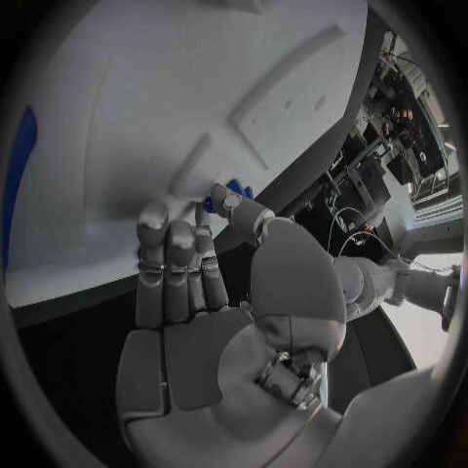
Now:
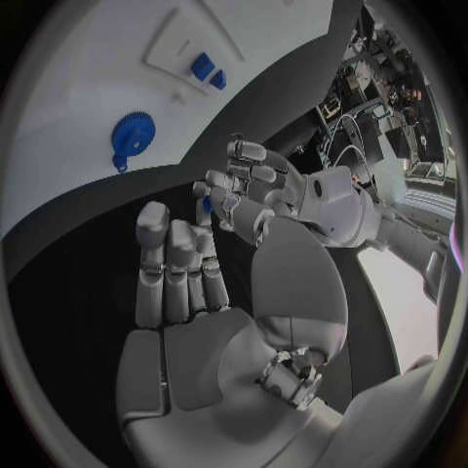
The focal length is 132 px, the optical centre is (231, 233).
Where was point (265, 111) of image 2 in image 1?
[281, 194]
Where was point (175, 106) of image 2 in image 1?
hidden
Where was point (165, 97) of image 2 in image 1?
[191, 214]
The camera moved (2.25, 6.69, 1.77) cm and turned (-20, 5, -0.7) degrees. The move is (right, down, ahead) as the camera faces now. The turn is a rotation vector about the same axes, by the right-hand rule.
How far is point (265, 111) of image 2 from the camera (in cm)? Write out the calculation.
Match in image 1: (281, 194)
Lens distortion: too large to triangulate
Estimated depth ≈ 31.4 cm
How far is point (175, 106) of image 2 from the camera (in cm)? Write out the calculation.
Match in image 1: hidden, so can't triangulate
Estimated depth ≈ 14.4 cm
